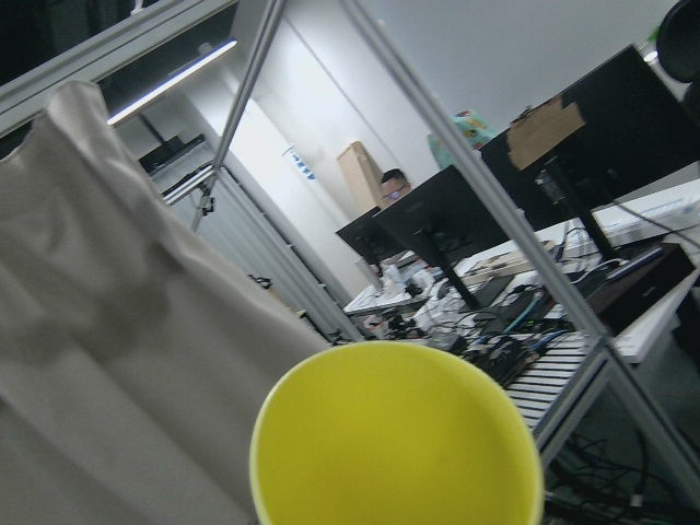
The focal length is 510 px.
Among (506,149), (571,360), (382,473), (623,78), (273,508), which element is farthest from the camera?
(506,149)

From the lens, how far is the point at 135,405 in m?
0.660

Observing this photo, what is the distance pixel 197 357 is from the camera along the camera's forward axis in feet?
2.393

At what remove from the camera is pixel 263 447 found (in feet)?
0.476

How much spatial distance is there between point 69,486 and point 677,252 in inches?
46.44

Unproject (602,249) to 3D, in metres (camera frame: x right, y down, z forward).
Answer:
(0.645, -0.038, 1.300)

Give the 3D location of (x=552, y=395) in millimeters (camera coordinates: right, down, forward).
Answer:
(362, 234, 906)

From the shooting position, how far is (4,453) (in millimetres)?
623

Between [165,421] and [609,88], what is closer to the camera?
[165,421]

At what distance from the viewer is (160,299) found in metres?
0.721

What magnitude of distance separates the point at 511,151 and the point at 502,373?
630mm

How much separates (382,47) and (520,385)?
27.19 inches

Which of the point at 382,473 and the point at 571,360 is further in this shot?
the point at 571,360

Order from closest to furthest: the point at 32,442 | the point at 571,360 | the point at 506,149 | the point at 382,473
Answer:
the point at 382,473, the point at 32,442, the point at 571,360, the point at 506,149

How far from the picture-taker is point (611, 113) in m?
1.191

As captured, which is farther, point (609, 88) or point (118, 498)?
point (609, 88)

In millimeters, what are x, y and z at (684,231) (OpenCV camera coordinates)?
(818, -82, 1239)

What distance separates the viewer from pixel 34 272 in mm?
654

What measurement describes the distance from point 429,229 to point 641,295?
85.7 centimetres

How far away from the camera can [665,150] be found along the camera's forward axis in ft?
3.883

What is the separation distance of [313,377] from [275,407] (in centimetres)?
1.6

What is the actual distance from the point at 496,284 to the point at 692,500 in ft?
2.732

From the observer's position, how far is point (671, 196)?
142.0 centimetres
